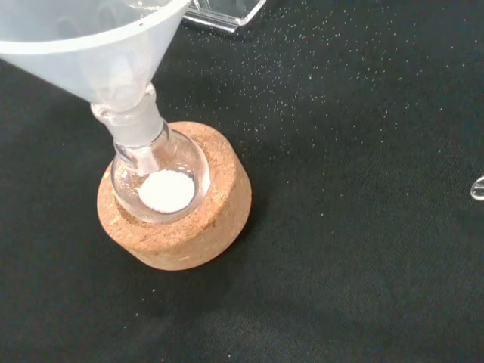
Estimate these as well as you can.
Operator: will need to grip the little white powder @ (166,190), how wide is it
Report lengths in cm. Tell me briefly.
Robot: For the little white powder @ (166,190), the width is 2.3 cm.
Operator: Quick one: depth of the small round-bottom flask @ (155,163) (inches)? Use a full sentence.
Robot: The small round-bottom flask @ (155,163) lies at roughly 8.5 in from the camera.
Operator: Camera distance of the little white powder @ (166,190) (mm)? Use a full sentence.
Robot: Along the camera's viewing axis, the little white powder @ (166,190) is 225 mm out.
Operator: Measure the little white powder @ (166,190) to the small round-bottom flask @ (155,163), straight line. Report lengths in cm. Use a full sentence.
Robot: Measured point to point, the little white powder @ (166,190) and the small round-bottom flask @ (155,163) are 1.7 cm apart.
